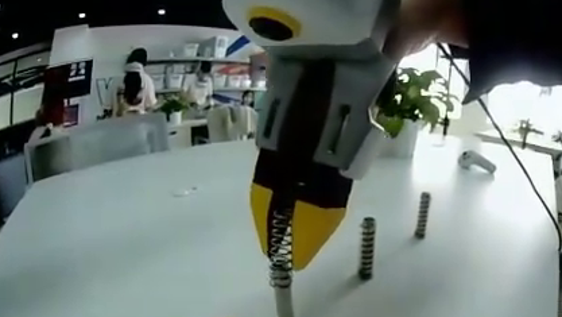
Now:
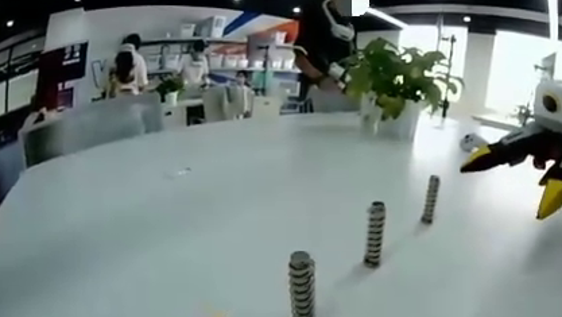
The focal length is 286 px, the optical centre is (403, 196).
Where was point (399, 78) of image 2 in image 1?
[397, 98]
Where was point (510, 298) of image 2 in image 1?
[498, 304]
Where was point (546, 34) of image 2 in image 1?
hidden
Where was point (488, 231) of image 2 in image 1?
[480, 242]
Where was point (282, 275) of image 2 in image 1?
hidden
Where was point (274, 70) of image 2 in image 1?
hidden
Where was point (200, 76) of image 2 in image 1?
[204, 97]
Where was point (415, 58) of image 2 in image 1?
[412, 78]
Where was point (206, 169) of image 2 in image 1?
[211, 187]
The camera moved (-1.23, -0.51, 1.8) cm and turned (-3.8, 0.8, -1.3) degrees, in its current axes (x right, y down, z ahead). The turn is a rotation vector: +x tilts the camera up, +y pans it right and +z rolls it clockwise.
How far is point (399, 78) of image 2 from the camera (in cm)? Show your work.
Match in image 1: (397, 98)
Lens distortion: too large to triangulate
Estimated depth: about 81.6 cm
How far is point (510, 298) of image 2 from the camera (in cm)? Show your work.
Match in image 1: (498, 304)
Lens distortion: too large to triangulate
Estimated depth: about 22.4 cm
